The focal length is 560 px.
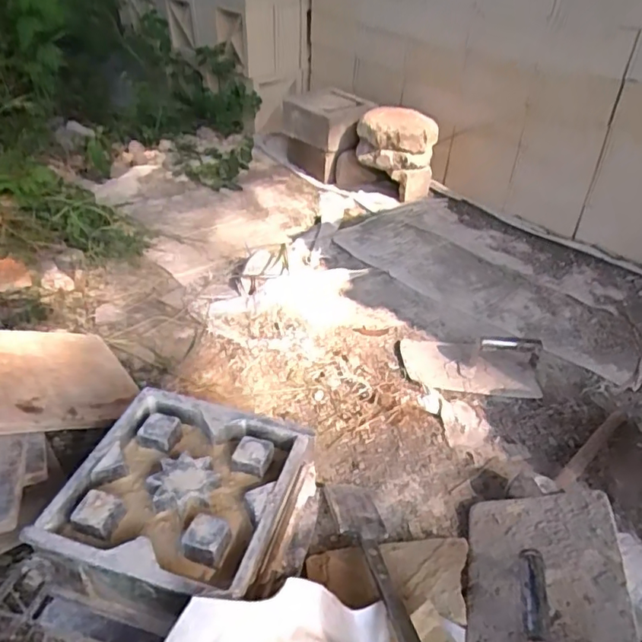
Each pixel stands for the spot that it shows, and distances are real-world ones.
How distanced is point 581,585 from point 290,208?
1.137 m

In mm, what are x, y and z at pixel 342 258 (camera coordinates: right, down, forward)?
(50, -145, 1282)

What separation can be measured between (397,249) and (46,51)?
0.919 metres

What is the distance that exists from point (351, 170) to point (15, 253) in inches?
35.79

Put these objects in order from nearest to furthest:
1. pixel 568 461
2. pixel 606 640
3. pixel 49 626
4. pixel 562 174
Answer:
pixel 606 640, pixel 49 626, pixel 568 461, pixel 562 174

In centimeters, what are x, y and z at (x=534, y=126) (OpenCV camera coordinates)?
(53.7, -48.9, 140.1)

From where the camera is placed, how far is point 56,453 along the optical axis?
79.8 cm

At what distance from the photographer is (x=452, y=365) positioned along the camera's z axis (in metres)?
0.982

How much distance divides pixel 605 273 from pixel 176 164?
121.8 centimetres

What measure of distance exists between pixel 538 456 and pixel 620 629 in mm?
301

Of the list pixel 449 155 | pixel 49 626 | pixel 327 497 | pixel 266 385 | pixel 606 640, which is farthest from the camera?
pixel 449 155

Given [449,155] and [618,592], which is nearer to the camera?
[618,592]

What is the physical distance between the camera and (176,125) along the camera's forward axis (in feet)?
5.822

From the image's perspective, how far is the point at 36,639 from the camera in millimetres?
594

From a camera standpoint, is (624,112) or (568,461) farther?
(624,112)

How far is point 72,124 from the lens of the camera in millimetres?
1486

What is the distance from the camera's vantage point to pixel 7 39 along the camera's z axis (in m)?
1.278

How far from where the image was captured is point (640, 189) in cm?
129.2

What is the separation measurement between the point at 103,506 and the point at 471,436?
53.1 cm

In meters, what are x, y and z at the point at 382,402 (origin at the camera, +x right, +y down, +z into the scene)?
(0.097, 0.129, 0.878)

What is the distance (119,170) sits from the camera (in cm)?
158.9

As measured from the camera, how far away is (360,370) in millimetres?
955

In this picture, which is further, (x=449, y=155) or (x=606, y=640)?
(x=449, y=155)
